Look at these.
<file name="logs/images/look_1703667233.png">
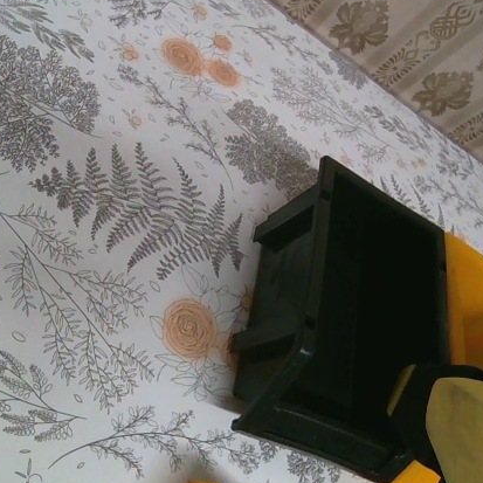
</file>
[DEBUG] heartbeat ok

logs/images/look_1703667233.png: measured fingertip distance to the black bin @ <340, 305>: 11.8 inches.
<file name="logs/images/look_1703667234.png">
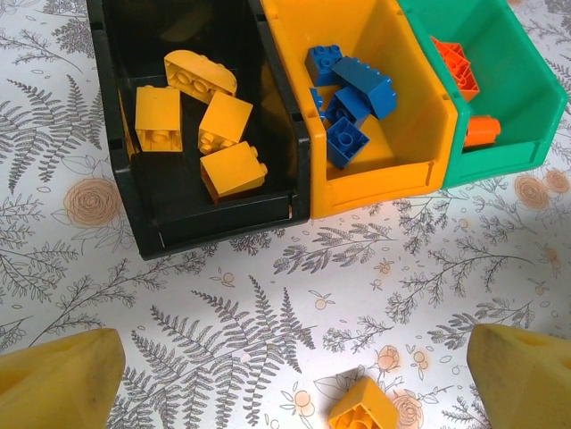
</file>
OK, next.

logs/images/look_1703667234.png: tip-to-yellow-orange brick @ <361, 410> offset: 1.8 inches right, 5.7 inches down, 3.2 inches forward.
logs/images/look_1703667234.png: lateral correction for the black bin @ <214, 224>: 2.1 inches left.
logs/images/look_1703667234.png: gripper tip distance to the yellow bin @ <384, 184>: 7.8 inches.
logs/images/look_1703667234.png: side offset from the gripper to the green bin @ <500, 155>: 7.3 inches right.
